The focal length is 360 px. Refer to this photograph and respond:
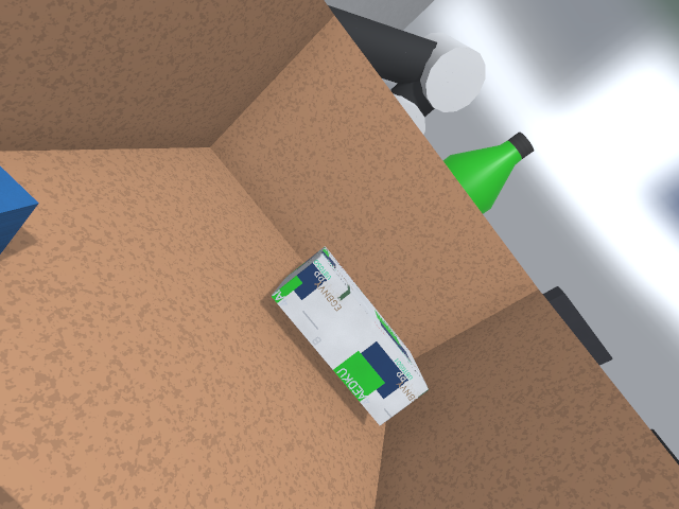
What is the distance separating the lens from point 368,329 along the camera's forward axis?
1.108 ft

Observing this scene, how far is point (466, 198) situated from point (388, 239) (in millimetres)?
102

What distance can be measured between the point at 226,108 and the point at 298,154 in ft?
0.313

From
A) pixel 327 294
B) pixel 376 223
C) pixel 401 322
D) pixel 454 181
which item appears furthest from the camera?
pixel 401 322

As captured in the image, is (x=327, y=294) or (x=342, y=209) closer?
(x=327, y=294)

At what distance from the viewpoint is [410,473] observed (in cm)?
32.1

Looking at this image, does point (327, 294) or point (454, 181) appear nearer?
point (327, 294)

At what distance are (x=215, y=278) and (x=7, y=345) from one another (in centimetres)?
16.0

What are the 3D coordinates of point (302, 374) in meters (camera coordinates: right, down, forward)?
(-0.035, 0.115, 0.345)

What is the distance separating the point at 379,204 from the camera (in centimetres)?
44.2

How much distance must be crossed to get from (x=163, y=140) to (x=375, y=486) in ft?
1.300

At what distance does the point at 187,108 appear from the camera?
34.9 cm

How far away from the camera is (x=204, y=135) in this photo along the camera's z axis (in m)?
0.425

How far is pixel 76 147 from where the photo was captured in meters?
0.286

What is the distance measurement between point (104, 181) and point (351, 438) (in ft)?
1.034

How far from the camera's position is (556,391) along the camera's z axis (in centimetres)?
28.9

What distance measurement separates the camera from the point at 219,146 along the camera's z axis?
1.526 feet

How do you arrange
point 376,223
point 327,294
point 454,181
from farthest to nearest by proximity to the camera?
point 376,223 → point 454,181 → point 327,294

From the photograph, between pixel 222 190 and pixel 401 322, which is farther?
pixel 401 322

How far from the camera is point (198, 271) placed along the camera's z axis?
1.036 ft

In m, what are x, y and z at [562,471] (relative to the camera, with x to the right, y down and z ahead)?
(0.145, 0.140, 0.233)

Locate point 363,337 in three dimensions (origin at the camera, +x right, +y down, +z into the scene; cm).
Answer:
(2.2, 7.8, 33.9)

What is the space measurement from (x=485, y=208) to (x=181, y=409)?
39.2 cm
